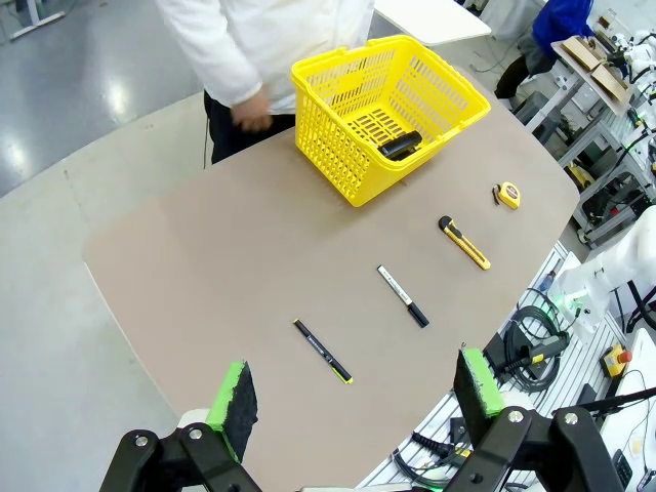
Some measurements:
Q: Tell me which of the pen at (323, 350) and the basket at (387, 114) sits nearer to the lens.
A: The pen
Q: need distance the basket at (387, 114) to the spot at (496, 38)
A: 336.8 centimeters
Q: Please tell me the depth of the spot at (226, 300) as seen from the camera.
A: 57.7 centimeters
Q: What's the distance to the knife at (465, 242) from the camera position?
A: 74.1 centimeters
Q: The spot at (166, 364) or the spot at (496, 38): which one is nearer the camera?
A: The spot at (166, 364)
